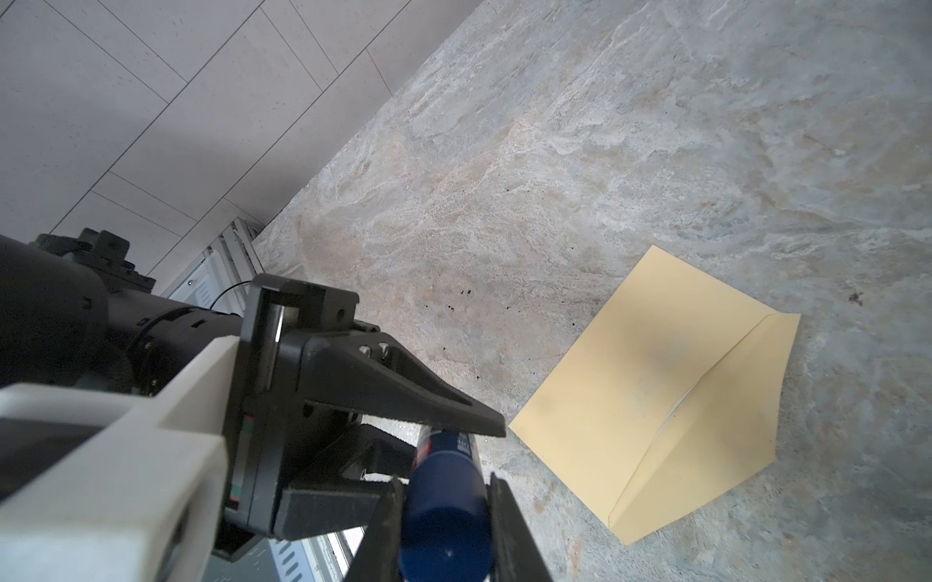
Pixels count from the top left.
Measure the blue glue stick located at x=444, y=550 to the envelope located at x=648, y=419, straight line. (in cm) I'd say 26.7 centimetres.
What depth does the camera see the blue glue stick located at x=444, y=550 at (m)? It's roughly 0.081 metres from the lens.
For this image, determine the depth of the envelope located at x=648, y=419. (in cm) Around 28.2 centimetres.
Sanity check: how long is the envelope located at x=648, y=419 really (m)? 0.219 metres or so.
